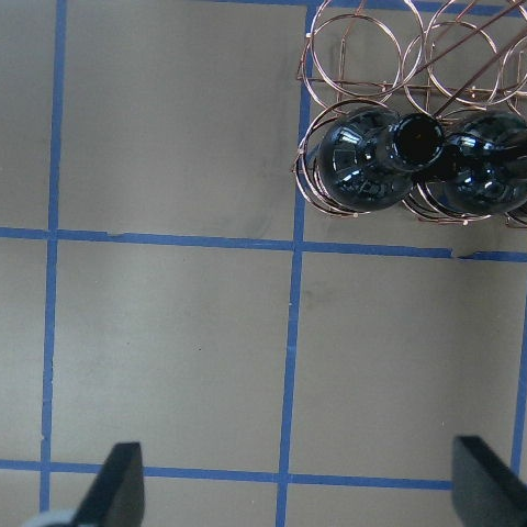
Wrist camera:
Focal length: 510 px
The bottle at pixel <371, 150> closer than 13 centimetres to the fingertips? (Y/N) N
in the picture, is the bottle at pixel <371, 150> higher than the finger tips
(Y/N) Y
